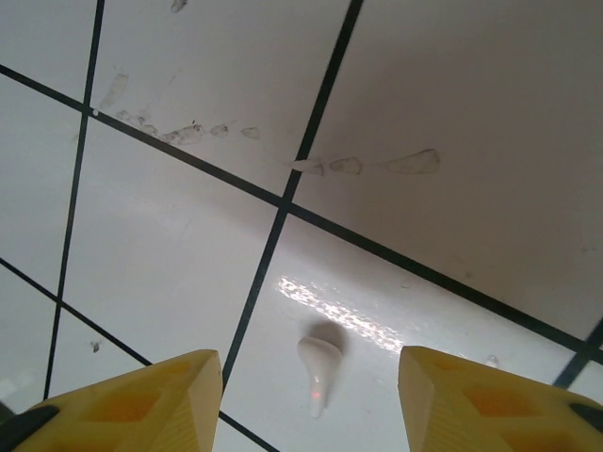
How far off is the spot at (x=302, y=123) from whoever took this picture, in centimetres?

It's 12.2 cm away.

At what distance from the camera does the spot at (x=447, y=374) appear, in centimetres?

About 7.3 cm from the camera.

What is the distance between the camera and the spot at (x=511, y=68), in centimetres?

Maybe 9.7 cm.

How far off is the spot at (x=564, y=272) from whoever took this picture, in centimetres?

It's about 10.2 cm away.

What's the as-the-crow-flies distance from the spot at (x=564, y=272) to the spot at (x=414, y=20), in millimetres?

It's about 82 mm.

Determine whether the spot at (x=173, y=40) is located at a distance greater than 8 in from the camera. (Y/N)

N

